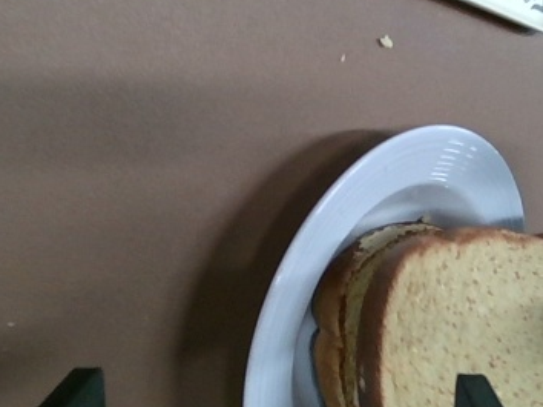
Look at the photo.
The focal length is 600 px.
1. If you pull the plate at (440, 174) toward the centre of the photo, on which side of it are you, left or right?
left
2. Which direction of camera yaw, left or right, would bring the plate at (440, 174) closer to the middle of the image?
right
